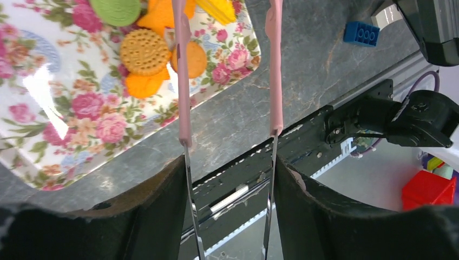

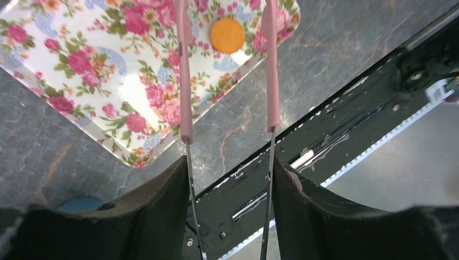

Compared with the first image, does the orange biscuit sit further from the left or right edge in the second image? left
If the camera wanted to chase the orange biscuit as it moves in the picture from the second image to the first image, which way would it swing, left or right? left
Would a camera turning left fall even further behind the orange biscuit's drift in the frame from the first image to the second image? yes
